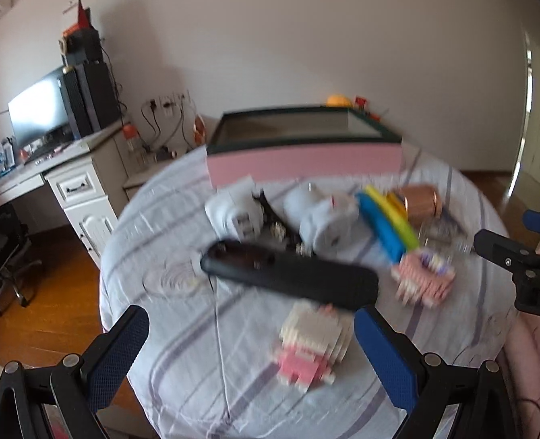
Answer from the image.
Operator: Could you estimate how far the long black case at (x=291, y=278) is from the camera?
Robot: 18.2 cm
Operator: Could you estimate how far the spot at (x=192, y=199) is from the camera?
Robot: 31.3 cm
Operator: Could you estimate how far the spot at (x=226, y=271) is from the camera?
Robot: 19.4 cm
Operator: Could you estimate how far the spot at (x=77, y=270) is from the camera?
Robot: 119.4 cm
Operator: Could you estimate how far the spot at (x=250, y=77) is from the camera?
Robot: 122.4 cm
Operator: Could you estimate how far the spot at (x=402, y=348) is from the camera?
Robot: 7.0 cm
